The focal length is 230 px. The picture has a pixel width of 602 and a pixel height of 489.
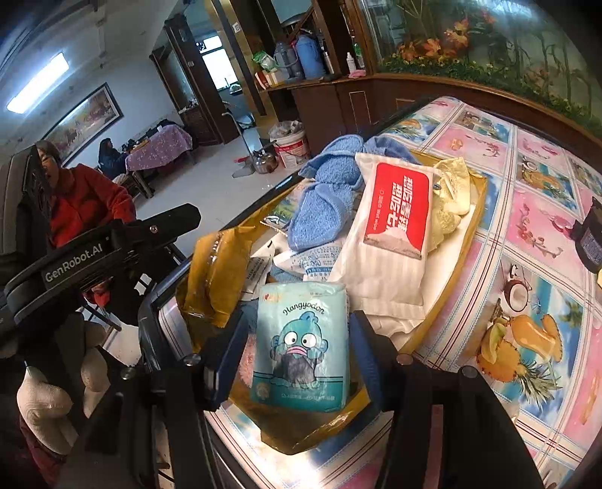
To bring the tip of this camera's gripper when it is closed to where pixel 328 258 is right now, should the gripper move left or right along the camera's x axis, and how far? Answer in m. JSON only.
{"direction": "right", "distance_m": 0.021}

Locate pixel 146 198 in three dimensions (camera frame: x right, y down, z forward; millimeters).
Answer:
(-2328, -878, 2953)

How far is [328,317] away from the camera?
0.118 meters

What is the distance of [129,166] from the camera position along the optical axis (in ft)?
8.007

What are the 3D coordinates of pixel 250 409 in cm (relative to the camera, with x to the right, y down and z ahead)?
(-2.8, 8.8, 11.0)

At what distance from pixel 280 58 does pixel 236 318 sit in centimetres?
181.5

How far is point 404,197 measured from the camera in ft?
0.445

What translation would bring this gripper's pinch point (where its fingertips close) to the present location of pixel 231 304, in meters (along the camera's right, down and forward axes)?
(-0.049, -0.001, 0.030)

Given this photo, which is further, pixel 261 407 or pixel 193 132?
pixel 193 132

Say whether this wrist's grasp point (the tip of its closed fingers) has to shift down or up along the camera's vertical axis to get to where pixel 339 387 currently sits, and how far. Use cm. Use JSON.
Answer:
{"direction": "down", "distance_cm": 2.9}

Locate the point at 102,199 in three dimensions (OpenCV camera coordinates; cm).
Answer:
(-82.2, -23.2, 69.9)

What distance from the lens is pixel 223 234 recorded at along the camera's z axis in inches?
6.67

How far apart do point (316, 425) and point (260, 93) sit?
2.204m

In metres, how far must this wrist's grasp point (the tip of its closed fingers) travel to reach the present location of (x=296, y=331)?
0.010

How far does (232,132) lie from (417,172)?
3836 mm

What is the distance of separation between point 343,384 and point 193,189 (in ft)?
9.098

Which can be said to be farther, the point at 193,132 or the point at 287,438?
the point at 193,132

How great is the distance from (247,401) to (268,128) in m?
2.365

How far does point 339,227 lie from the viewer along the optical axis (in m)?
0.182

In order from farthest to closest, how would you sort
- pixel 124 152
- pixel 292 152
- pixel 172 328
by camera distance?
pixel 124 152, pixel 292 152, pixel 172 328

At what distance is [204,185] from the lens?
7.806 ft

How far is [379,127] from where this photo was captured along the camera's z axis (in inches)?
15.11

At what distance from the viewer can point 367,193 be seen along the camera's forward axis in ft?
0.461

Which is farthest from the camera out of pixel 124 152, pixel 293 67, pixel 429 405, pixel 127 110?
pixel 127 110

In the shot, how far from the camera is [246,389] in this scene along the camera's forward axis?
0.421ft

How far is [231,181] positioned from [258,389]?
7.659ft
